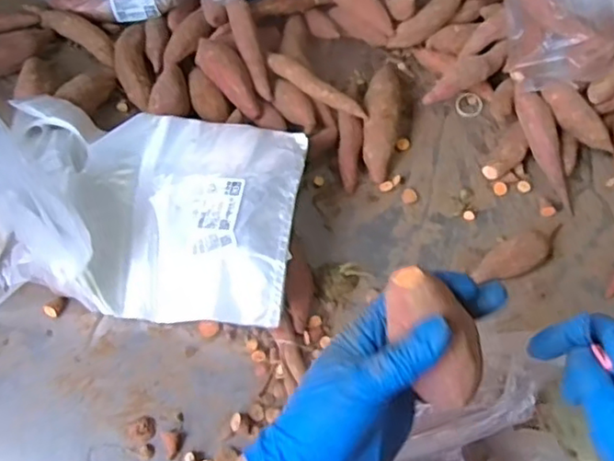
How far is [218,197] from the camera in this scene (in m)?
0.59

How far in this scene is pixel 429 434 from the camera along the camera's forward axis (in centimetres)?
44.5

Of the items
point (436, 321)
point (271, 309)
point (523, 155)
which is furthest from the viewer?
point (523, 155)

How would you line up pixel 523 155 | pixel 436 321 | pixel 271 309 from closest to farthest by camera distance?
pixel 436 321
pixel 271 309
pixel 523 155

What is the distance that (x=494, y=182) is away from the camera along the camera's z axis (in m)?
0.70

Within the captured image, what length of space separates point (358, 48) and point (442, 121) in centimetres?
14.1

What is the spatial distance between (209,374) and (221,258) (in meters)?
0.11

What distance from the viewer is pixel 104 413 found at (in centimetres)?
55.9

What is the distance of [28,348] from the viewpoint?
587 millimetres

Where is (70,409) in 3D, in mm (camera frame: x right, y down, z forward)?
(-213, 161, 561)

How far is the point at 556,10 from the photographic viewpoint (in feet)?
2.11

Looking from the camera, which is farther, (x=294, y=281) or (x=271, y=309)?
(x=294, y=281)

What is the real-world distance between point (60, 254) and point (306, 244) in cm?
24.2

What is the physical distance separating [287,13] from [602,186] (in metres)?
0.42

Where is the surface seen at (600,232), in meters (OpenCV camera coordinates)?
(0.319, 0.002, 0.685)

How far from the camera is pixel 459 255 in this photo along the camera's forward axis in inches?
26.15

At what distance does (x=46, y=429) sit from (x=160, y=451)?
10.4 cm

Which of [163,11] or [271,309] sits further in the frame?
[163,11]

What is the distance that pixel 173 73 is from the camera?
701 mm

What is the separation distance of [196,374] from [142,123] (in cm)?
26.8

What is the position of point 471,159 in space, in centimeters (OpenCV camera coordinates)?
(18.9, -8.1, 71.6)

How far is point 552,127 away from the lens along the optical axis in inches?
26.92
